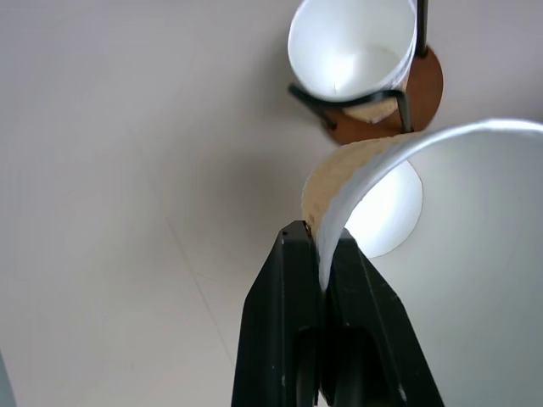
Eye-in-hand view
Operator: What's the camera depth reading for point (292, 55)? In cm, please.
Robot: About 23.2 cm.
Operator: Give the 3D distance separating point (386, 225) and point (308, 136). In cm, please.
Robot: About 16.8 cm.
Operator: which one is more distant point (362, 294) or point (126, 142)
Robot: Point (126, 142).
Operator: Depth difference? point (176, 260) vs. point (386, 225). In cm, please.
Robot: About 22.1 cm.
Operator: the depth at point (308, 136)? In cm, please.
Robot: About 30.9 cm.
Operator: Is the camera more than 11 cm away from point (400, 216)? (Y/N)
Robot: Y.
